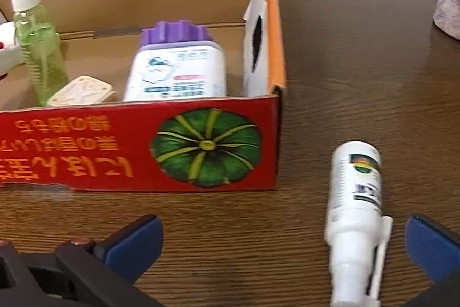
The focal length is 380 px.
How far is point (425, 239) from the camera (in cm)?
11.6
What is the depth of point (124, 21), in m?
0.367
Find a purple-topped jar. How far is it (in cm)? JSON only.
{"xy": [178, 69], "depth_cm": 22.7}
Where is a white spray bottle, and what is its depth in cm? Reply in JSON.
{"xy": [357, 212], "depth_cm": 18.2}
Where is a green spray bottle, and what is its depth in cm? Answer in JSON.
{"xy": [32, 39], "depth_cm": 23.7}
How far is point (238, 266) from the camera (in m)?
0.185
